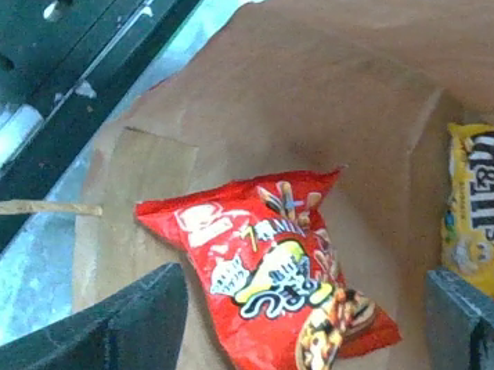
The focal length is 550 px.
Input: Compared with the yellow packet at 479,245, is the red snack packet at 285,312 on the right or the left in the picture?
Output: left
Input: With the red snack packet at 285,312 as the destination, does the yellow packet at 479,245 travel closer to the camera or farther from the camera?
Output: closer
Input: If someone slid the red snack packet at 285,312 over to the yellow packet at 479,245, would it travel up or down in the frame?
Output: up
